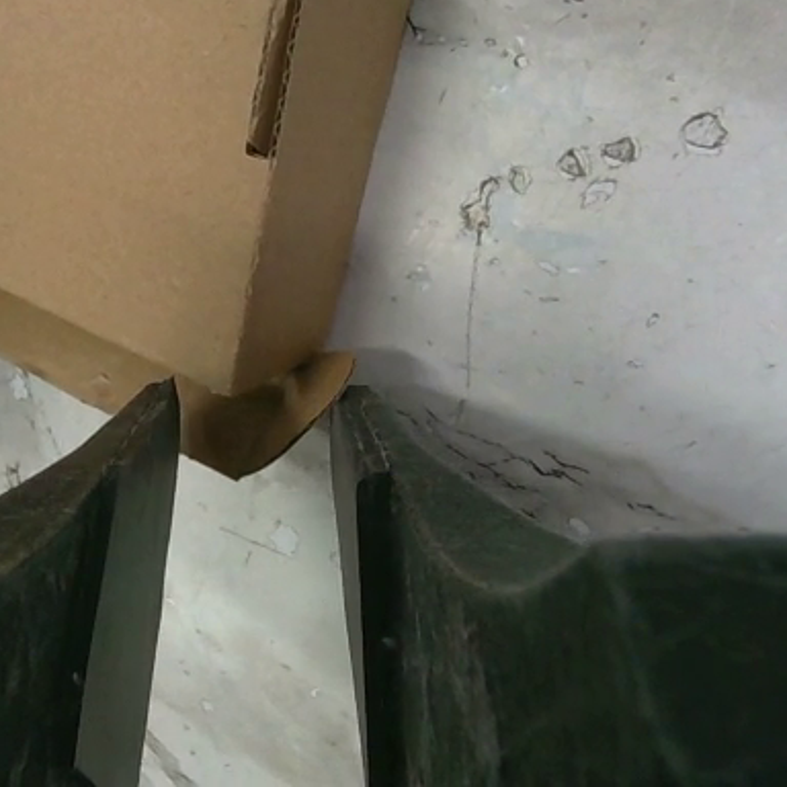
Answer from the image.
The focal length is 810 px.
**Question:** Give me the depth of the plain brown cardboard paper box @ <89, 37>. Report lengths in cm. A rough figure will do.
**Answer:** About 13 centimetres

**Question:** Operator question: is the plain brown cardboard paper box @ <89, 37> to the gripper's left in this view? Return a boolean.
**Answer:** True

